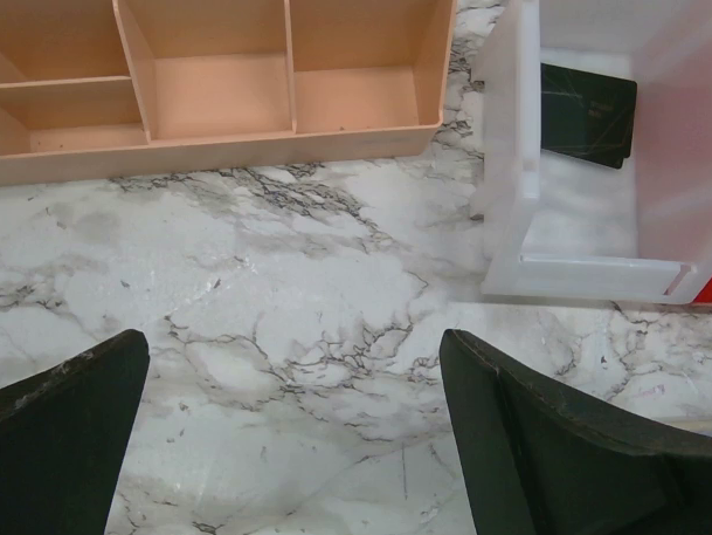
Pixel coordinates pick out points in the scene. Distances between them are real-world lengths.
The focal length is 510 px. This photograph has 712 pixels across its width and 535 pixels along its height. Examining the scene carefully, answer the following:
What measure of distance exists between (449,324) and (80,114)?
250 mm

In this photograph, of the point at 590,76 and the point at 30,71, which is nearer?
the point at 30,71

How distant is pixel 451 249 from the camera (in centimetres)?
32.0

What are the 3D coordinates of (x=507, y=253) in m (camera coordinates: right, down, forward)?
(0.078, -0.007, 0.269)

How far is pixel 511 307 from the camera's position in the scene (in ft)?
1.045

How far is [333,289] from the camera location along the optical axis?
30.8 cm

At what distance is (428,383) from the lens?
0.306 meters

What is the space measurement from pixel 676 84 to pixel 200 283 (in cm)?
30.6

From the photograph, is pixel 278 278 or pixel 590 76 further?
pixel 590 76

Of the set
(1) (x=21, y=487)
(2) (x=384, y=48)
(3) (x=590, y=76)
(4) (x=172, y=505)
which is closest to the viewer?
(1) (x=21, y=487)

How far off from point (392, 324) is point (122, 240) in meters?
0.172

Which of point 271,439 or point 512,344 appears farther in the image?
point 512,344

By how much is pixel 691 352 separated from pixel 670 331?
0.059ft

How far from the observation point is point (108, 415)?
0.114m

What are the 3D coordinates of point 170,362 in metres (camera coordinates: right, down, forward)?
(-0.110, 0.056, 0.291)

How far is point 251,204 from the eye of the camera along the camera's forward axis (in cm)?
31.1

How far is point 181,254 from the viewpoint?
0.301 m

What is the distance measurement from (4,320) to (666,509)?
0.332 m

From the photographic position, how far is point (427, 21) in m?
0.286

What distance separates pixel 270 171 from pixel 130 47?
0.342 feet

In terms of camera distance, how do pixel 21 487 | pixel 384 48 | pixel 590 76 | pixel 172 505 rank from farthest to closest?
1. pixel 590 76
2. pixel 384 48
3. pixel 172 505
4. pixel 21 487

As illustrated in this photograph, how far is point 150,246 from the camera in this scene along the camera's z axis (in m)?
0.300

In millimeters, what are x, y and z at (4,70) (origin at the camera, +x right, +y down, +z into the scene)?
(-195, -109, 267)
